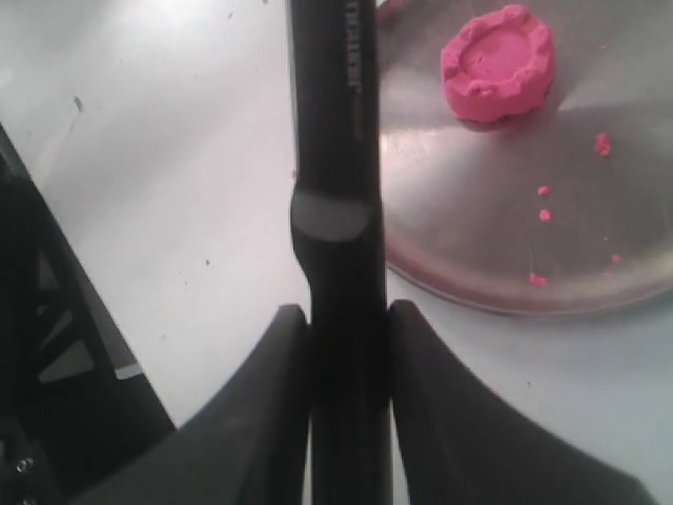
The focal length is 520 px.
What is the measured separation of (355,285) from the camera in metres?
0.101

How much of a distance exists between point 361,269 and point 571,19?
30.6 centimetres

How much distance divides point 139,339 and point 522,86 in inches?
11.23

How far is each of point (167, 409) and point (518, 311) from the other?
21.5 centimetres

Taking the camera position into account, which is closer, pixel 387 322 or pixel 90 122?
pixel 387 322

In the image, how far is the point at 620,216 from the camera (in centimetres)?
28.0

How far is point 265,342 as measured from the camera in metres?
0.099

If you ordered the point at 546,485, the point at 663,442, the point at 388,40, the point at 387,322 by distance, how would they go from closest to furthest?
the point at 546,485 → the point at 387,322 → the point at 663,442 → the point at 388,40

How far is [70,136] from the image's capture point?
0.426m

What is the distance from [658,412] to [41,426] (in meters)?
0.369

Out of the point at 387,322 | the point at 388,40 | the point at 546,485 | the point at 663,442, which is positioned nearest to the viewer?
the point at 546,485

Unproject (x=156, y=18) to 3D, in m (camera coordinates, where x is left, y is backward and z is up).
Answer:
(0.156, -0.456, 0.183)

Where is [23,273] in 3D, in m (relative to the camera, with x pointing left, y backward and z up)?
(0.232, -0.390, -0.033)

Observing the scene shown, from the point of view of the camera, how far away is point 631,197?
28.3 cm

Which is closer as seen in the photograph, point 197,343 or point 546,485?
point 546,485

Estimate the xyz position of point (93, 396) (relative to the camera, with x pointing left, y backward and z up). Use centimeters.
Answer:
(16.1, -34.8, -11.1)

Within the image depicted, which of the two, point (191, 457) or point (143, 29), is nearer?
point (191, 457)

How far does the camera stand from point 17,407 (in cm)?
35.7

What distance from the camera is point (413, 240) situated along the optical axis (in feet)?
1.005

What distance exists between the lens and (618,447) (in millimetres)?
256

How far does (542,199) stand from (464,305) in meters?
0.075

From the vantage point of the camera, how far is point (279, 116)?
14.97 inches

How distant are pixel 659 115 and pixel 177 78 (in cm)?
34.1
